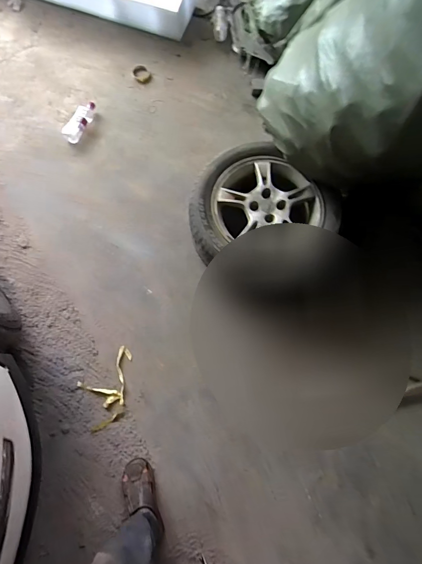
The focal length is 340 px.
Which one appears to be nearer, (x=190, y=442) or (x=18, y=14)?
(x=190, y=442)

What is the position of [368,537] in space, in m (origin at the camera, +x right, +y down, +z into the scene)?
(0.494, 0.797, 1.055)

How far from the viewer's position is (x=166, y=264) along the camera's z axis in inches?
53.99

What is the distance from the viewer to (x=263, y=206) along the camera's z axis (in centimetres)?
123.1

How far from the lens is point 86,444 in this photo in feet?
3.851

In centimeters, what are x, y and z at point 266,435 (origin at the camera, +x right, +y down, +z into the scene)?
(18.7, 51.8, 114.1)

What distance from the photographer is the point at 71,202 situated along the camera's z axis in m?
1.427

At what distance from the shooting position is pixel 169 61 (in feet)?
5.512

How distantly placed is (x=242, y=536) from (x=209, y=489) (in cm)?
17.3

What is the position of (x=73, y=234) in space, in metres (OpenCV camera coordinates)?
(-0.563, -0.194, 1.383)

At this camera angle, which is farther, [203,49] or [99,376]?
[203,49]

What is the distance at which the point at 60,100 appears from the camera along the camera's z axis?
1587mm

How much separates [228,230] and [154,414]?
28.28 inches

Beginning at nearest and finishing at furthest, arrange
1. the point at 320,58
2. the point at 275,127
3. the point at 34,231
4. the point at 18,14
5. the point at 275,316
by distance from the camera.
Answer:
1. the point at 320,58
2. the point at 275,127
3. the point at 34,231
4. the point at 275,316
5. the point at 18,14

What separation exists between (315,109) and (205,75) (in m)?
0.906

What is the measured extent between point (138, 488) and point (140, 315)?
0.598 m

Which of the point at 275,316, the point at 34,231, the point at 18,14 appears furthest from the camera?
the point at 18,14

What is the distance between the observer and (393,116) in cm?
79.8

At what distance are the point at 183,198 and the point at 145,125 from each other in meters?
0.448

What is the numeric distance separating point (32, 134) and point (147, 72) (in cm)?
62.2

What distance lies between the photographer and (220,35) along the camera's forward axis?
1.673 m

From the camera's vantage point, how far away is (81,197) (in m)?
1.439

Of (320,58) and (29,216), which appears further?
(29,216)
